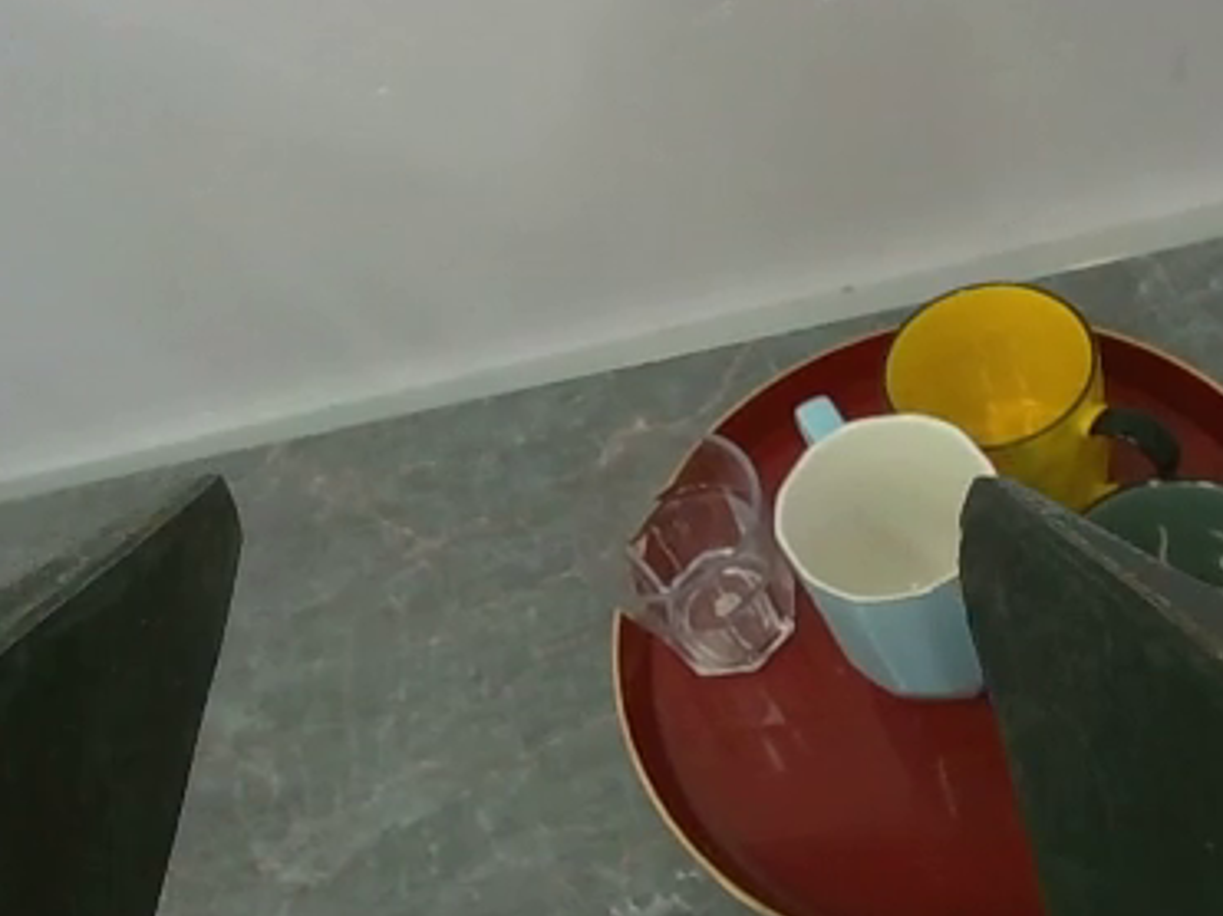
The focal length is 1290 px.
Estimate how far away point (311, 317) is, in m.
0.773
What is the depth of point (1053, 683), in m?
0.118
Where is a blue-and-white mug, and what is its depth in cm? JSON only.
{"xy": [868, 509], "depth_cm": 48.0}
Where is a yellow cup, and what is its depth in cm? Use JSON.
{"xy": [1000, 360], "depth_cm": 56.1}
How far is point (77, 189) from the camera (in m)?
0.709
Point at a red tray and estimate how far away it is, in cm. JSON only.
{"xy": [848, 805], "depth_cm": 52.3}
